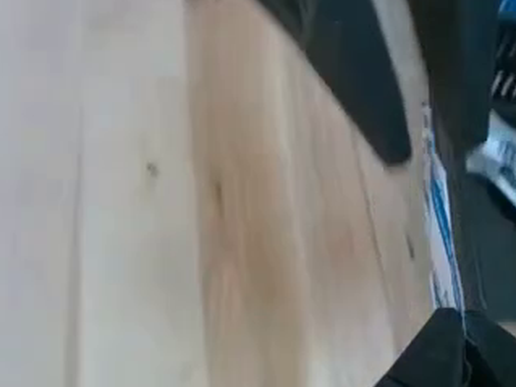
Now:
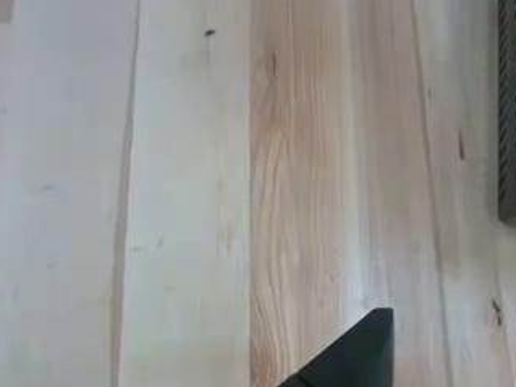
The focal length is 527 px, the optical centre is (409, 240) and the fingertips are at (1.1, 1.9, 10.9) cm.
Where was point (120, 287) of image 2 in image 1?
out of view
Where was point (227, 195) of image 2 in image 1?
[182, 329]
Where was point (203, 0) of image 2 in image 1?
[143, 131]
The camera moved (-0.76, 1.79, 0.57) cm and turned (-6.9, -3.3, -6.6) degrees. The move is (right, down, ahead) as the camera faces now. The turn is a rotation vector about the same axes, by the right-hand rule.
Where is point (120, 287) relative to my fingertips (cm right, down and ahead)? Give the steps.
Same point in image 1: out of view, so can't triangulate
Depth ~ 18.6 cm
Right of the camera = (x - centre x) * depth / focal length = (120 - 409) * 18.6 / 527 = -10.2 cm
Down from the camera = (y - centre y) * depth / focal length = (287 - 240) * 18.6 / 527 = 1.7 cm
Offset = (right, down, depth) - fingertips = (-10.2, 1.7, 18.6) - (1.1, 1.9, 10.9) = (-11.3, -0.2, 7.7) cm
Between the fingers? no
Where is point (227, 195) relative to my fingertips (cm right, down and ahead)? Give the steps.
Same point in image 1: (182, 329)
Lens distortion: small
With the camera's turn undone = (182, 329) rotated by (6.9, 3.3, 6.6) degrees = (214, 240)
Shift in y = 240 - 195 = 45 px
Pixels from centre = 240 - 240 = 0 px
Depth = (focal length * move down - pixels from centre * move ahead) / shift = (527 * 1.79 - 0 * 0.57) / 45 = (943.33 - 0) / 45 = 943.33 / 45 = 21.0 cm
Right of the camera = (x - centre x) * depth / focal length = (227 - 409) * 21.0 / 527 = -7.3 cm
Down from the camera = (y - centre y) * depth / focal length = (195 - 240) * 21.0 / 527 = -1.8 cm
Offset = (right, down, depth) - fingertips = (-7.3, -1.8, 21.0) - (1.1, 1.9, 10.9) = (-8.4, -3.7, 10.1) cm
Between the fingers? no
